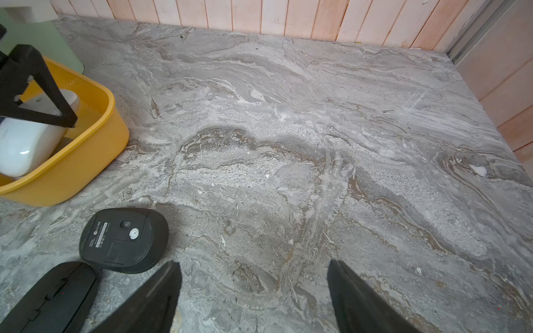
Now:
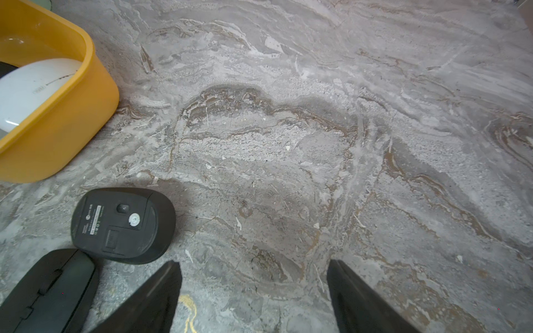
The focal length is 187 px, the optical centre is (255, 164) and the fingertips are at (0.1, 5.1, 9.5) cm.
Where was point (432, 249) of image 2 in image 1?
[394, 262]
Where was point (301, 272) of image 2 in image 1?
[276, 283]
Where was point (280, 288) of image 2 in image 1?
[257, 299]
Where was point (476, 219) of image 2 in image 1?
[431, 235]
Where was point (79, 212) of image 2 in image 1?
[88, 229]
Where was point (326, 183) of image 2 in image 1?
[299, 205]
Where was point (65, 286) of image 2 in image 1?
[68, 294]
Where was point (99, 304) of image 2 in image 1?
[94, 314]
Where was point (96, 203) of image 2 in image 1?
[103, 221]
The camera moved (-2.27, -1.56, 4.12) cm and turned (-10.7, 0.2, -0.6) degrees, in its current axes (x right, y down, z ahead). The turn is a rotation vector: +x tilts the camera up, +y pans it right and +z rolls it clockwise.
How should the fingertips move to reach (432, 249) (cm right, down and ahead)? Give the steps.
Same point in image 1: (394, 262)
Lens distortion: small
With the camera's turn undone = (394, 262) rotated by (10.7, -0.2, 0.6) degrees = (382, 222)
Shift in x = 382 - 432 = -50 px
Pixels from centre = 382 - 255 = 127 px
Depth = (focal length · move right - pixels from centre · move ahead) / shift = (187 · (-2.27) - 127 · 4.12) / (-50) = (-424.49 - 523.24) / (-50) = -947.73 / (-50) = 19.0 cm
Right of the camera ≈ 18.1 cm
Down from the camera ≈ 8.1 cm
Offset = (right, down, depth) - fingertips = (18.1, 8.1, 19.0) - (0.1, 5.1, 9.5) = (18.0, 3.0, 9.5) cm
If I closed now, would that point be between the fingertips? no
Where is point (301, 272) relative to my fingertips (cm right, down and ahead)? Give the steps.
Same point in image 1: (276, 283)
Lens distortion: small
With the camera's turn undone = (276, 283) rotated by (10.7, -0.2, 0.6) degrees = (272, 239)
Shift in y = 239 - 272 = -33 px
Pixels from centre = 239 - 164 = 75 px
Depth = (focal length · move down - pixels from centre · move ahead) / shift = (187 · (-1.56) - 75 · 4.12) / (-33) = (-291.72 - 309) / (-33) = -600.72 / (-33) = 18.2 cm
Right of the camera ≈ 4.5 cm
Down from the camera ≈ 9.8 cm
Offset = (right, down, depth) - fingertips = (4.5, 9.8, 18.2) - (0.1, 5.1, 9.5) = (4.4, 4.7, 8.7) cm
If I closed now, would that point be between the fingertips? no
